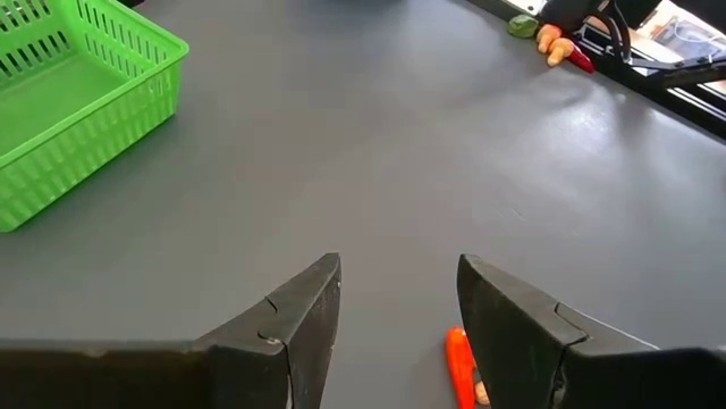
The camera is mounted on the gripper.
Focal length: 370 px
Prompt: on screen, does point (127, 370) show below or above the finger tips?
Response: below

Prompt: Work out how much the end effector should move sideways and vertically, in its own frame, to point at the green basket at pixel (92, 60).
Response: 21.5 cm to the left / 6.6 cm up

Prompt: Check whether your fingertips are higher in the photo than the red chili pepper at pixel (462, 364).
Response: yes

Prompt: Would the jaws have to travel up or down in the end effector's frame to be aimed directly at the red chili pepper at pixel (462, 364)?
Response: down

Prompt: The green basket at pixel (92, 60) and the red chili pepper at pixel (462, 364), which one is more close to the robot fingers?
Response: red chili pepper

